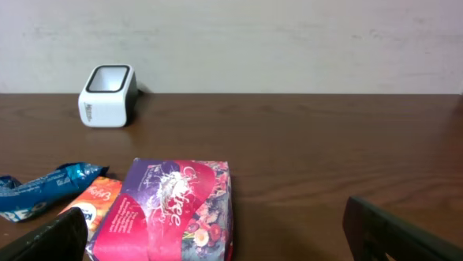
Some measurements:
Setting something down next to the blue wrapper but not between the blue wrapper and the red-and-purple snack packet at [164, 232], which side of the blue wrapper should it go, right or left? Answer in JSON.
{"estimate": "left"}

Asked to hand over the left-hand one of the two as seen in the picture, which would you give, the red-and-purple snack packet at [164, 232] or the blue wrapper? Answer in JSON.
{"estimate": "the blue wrapper"}

